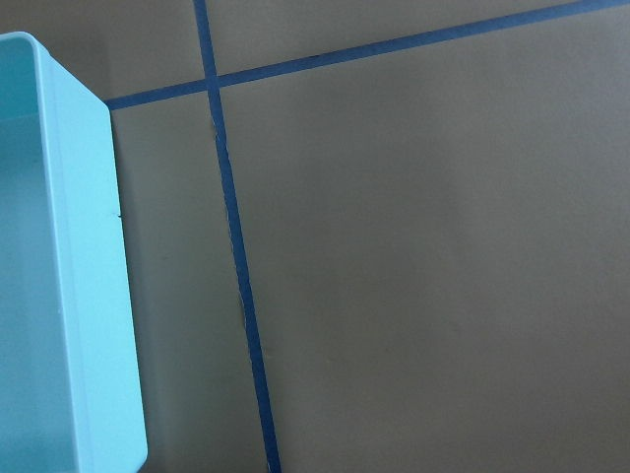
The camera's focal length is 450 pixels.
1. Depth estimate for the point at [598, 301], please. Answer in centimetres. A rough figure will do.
35
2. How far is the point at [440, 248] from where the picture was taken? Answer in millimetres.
362
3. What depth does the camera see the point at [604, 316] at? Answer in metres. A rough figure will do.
0.35
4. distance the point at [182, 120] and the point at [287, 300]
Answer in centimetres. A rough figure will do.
18
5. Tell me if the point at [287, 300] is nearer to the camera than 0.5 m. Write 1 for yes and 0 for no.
1
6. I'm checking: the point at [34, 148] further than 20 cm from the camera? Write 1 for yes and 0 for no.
1
